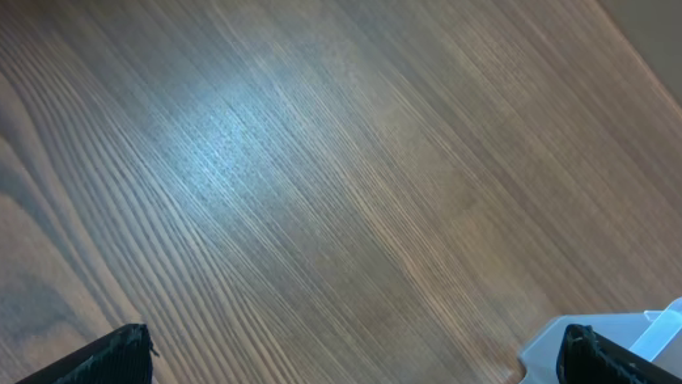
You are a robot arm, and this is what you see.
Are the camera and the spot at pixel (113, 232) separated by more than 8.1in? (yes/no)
Yes.

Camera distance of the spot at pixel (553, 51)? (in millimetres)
449mm from the camera.

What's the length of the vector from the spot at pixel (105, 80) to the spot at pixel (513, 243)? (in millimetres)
About 393mm apart.

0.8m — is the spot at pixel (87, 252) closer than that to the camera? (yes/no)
Yes.

